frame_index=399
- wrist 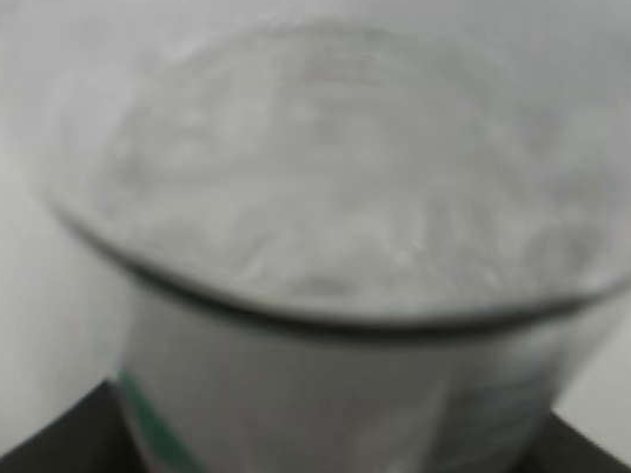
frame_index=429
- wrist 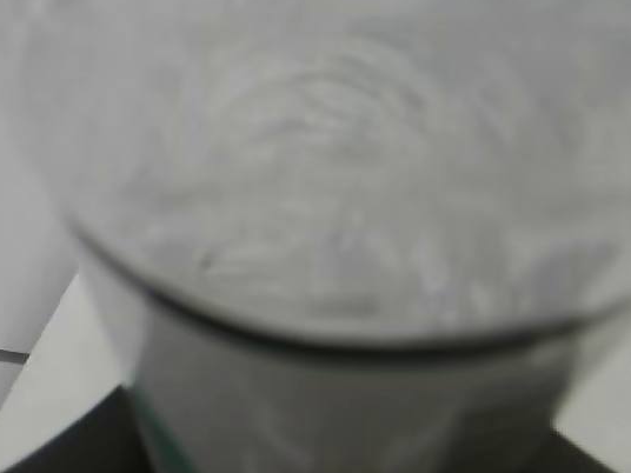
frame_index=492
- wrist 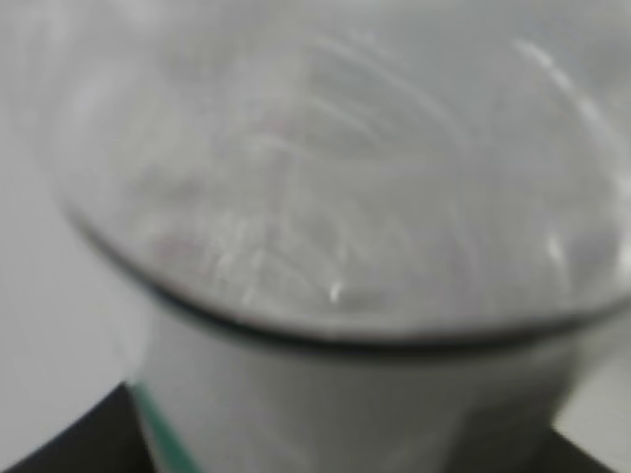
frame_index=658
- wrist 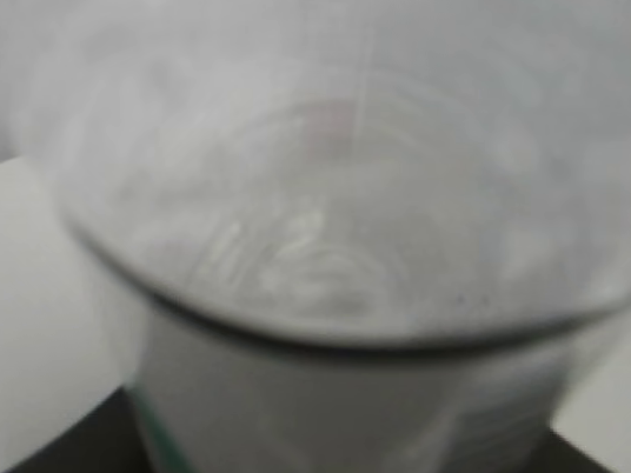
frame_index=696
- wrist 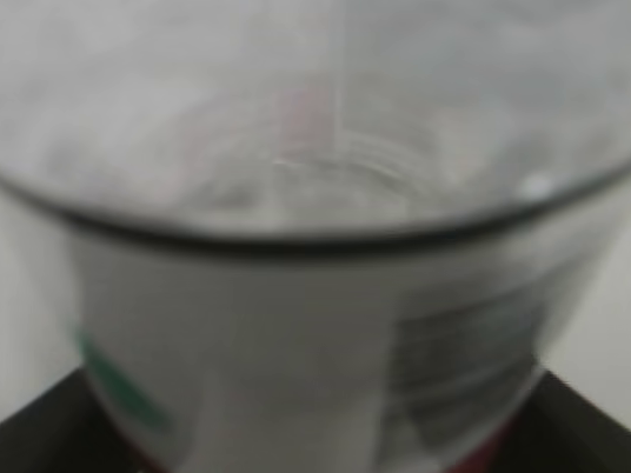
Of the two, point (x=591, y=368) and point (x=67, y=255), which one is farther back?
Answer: Point (x=67, y=255), it's more distant.
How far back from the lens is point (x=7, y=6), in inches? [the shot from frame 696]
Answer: The camera is 10.9 inches from point (x=7, y=6).
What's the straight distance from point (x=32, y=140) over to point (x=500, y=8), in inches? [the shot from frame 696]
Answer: About 8.8 inches apart.
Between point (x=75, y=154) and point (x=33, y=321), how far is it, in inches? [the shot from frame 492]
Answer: approx 3.4 inches
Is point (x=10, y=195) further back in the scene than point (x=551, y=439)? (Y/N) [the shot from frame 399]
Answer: Y.
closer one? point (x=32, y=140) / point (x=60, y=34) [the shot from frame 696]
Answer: Point (x=32, y=140) is closer.
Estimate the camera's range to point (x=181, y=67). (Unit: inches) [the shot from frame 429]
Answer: 11.1 inches from the camera.
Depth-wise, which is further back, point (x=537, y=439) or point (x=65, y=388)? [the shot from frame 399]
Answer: It would be point (x=65, y=388).
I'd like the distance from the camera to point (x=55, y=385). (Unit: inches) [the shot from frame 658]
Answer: 8.2 inches or so.
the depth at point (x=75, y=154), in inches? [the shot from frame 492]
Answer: It's roughly 10.1 inches from the lens.
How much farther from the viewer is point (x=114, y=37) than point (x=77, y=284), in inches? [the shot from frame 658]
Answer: Depth difference is 1.8 inches.
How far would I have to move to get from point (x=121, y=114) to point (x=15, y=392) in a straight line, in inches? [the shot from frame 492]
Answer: Estimated: 5.5 inches.
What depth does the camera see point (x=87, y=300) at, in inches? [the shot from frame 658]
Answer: It's about 9.4 inches away.
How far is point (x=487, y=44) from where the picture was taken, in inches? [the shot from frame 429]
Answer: Close to 10.8 inches.
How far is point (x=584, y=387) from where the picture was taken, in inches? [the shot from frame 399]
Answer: About 6.3 inches from the camera.
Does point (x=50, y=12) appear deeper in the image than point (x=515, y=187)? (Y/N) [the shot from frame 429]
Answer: Y.
